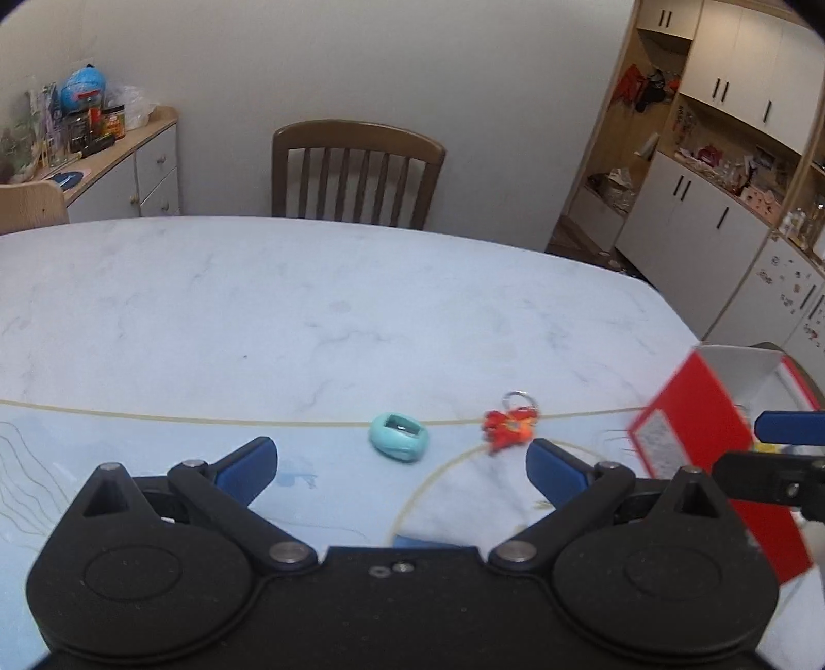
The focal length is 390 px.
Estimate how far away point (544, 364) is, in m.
0.36
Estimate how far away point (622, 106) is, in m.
2.16
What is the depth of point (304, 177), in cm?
92.3
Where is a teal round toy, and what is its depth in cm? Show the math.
Location: (396, 436)
Endpoints: (371, 423), (424, 449)
Span in pixels = √((424 - 371)² + (449 - 423)²) = 59 px
Physical span ≈ 3.9 cm
Distance = focal length · physical span / span in pixels = 390 · 3.9 / 59 = 25.8 cm
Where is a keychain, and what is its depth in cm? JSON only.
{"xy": [505, 429], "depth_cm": 27.3}
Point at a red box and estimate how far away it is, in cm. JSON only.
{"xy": [703, 415], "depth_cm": 23.1}
